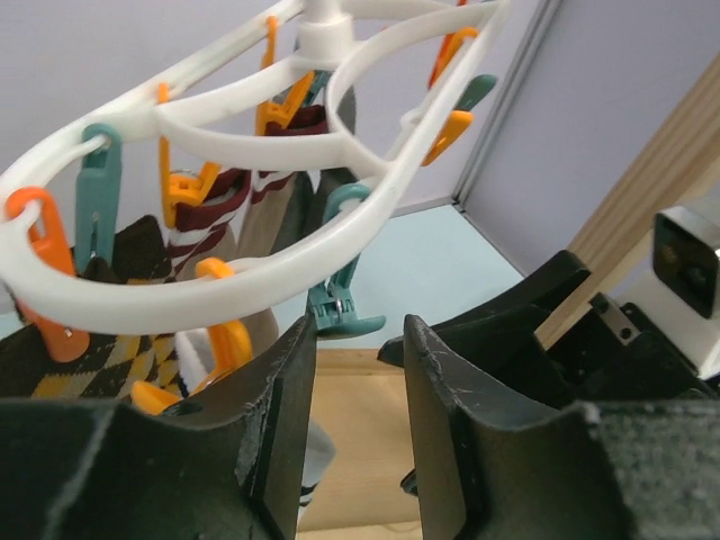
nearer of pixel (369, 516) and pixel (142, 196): pixel (369, 516)
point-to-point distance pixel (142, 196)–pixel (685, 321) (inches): 24.0
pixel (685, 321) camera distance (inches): 8.1
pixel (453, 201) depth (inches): 40.8
